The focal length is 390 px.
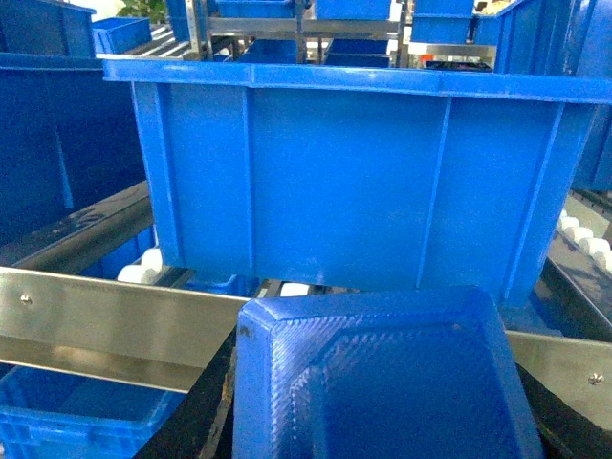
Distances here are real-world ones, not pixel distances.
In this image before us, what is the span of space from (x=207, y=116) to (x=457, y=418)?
0.874ft

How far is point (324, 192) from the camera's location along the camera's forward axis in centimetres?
28.5

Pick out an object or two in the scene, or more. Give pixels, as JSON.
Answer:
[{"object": "bin", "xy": [67, 421]}]

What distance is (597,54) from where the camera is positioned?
0.566m

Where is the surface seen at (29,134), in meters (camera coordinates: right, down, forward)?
(-0.271, -0.101, 0.368)

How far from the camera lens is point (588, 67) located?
1.884ft

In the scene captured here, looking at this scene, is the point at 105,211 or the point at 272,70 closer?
the point at 272,70

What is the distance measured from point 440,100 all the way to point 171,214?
218 mm

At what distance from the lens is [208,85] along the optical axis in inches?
10.58

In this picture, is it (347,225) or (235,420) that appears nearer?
(235,420)

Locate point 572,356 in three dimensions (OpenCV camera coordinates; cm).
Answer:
(16.1, 7.3, 24.1)

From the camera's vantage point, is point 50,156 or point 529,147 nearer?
point 529,147

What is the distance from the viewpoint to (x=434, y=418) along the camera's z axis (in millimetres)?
61

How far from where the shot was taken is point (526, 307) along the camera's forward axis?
32.6 cm

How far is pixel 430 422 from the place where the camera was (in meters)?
0.060

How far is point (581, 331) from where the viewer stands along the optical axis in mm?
305

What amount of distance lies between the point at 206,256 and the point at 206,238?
0.017 meters

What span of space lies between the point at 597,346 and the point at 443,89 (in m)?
0.184
